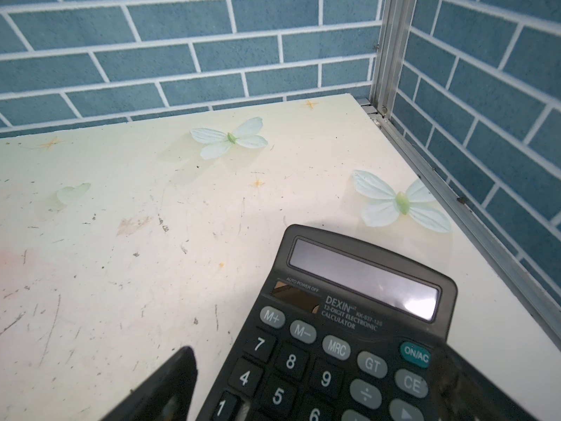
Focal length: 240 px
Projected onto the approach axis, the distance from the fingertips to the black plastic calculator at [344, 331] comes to 4.0 centimeters.
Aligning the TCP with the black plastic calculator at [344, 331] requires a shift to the right.
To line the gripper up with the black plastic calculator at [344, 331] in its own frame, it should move 2.3 centimeters right and 3.5 centimeters down.
